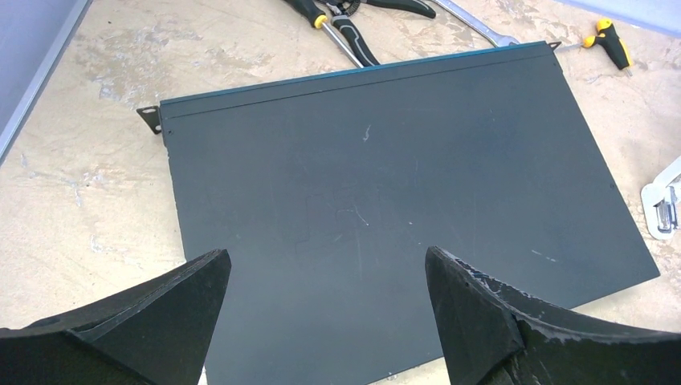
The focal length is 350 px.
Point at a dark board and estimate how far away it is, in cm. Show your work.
Location: (344, 168)
Edge pixels: (385, 66), (438, 356)
Apparent size = √((438 − 385)² + (356 − 66)²) = 295 px
True size ≈ 28.9 cm
Distance = focal length × true size ÷ apparent size = 350 × 28.9 ÷ 295 = 34.3 cm
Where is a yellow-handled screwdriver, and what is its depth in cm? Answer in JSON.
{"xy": [606, 39], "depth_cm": 47.3}
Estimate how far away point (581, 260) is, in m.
0.34
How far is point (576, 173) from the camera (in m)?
0.37
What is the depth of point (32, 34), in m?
0.37
